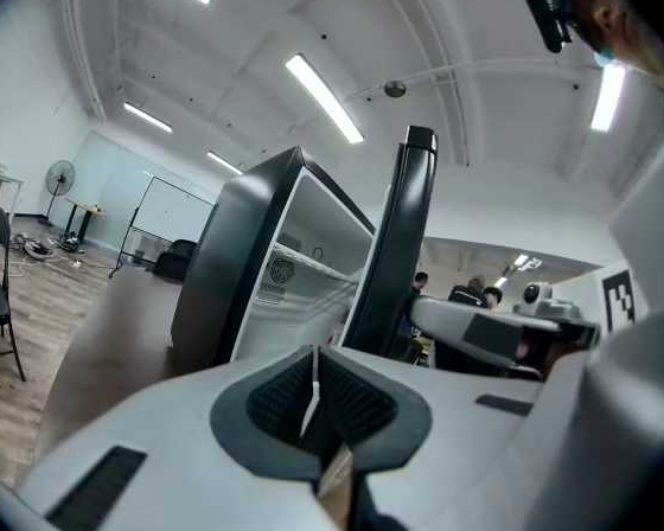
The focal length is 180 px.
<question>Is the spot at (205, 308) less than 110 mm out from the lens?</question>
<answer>No</answer>
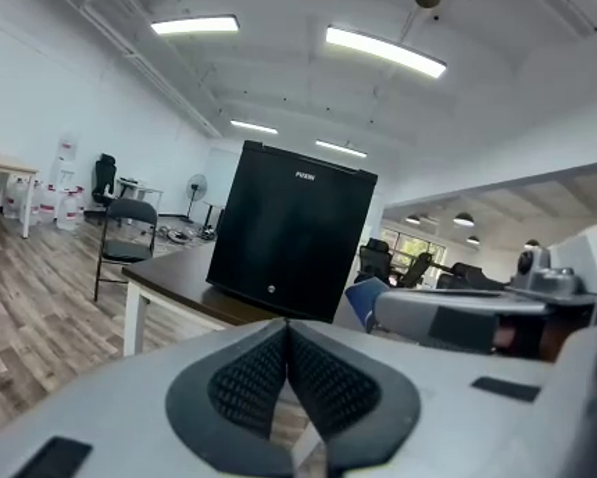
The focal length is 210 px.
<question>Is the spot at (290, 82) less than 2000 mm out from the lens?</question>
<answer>No</answer>
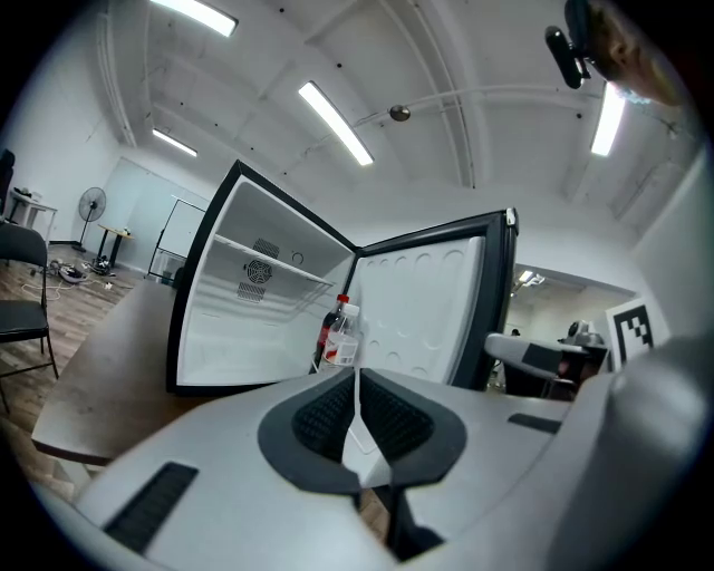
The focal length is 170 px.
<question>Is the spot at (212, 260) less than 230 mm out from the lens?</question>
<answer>No</answer>
